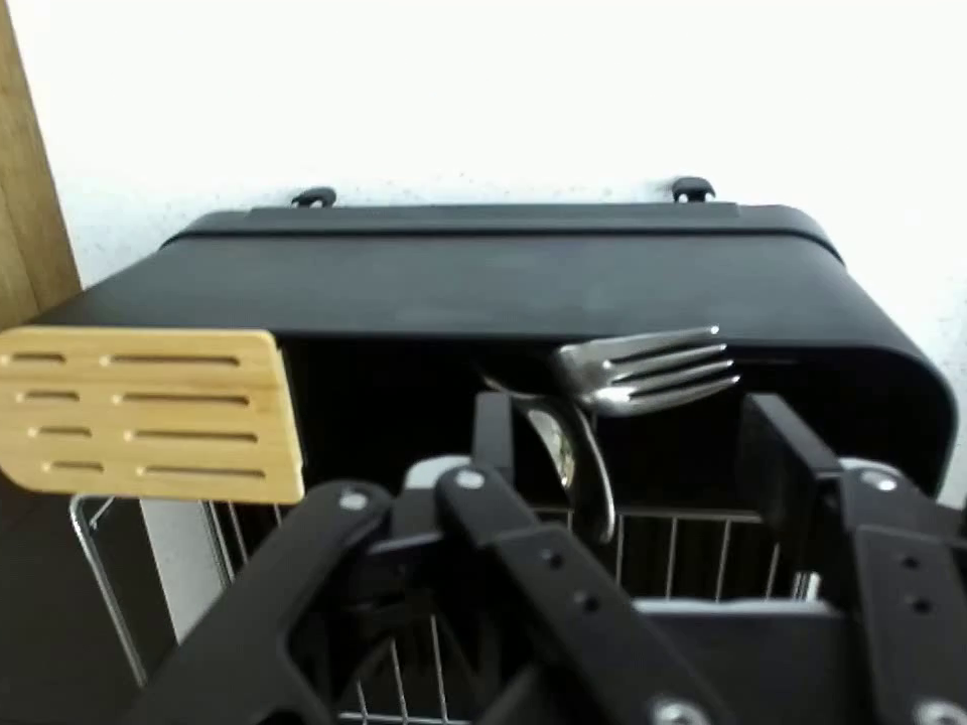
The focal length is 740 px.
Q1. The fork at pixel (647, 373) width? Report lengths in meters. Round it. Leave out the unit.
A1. 0.02

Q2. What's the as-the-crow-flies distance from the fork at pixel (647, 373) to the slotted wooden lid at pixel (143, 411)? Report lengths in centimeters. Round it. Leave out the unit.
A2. 16

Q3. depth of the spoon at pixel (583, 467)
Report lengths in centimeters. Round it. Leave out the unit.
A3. 23

